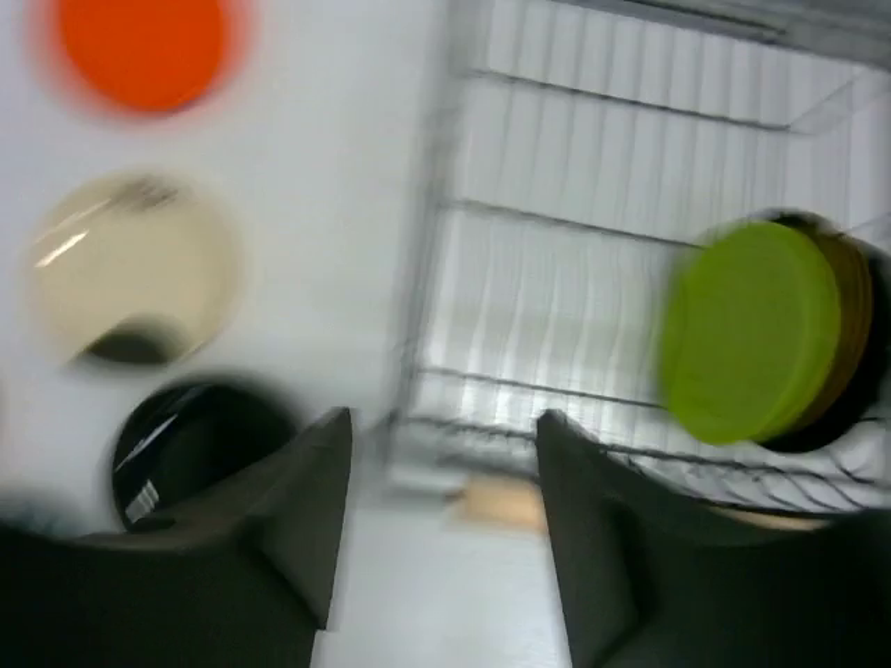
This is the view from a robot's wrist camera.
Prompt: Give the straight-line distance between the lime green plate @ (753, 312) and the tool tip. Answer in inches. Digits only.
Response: 10.7

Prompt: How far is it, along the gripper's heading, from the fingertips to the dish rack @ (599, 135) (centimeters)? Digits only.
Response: 34.2

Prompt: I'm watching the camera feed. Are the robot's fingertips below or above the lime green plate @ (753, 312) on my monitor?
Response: below

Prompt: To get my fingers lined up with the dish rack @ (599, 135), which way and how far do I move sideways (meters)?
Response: right: 0.125

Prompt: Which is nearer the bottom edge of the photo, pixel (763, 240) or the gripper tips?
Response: the gripper tips

